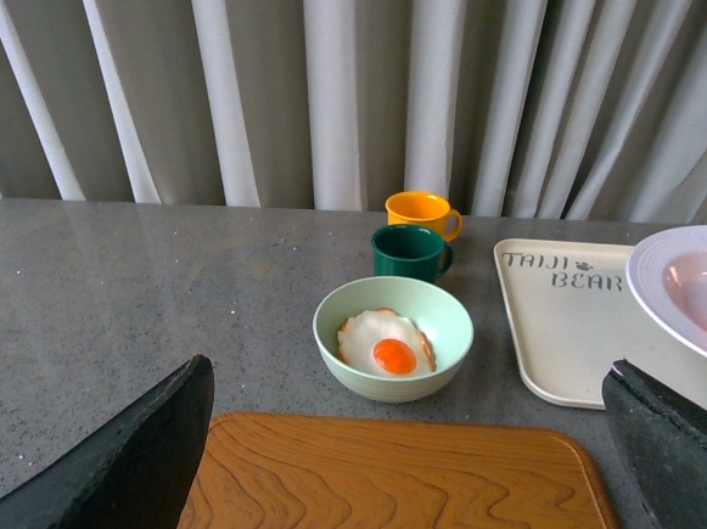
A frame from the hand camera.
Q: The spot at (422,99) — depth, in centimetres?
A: 60.4 centimetres
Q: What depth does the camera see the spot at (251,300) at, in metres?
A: 0.508 metres
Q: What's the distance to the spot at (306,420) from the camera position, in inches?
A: 14.1 inches
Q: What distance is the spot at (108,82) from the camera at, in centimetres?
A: 59.4 centimetres
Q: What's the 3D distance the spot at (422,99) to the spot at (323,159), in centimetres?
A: 15.2 centimetres
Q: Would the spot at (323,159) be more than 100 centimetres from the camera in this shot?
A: No
